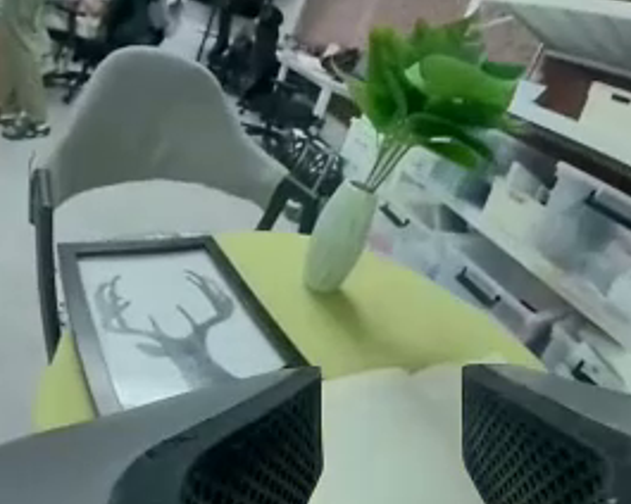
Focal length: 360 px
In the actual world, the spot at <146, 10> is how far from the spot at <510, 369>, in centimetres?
294
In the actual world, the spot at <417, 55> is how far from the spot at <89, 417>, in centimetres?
33
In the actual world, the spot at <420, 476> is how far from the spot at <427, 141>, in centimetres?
25
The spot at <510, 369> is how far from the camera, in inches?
4
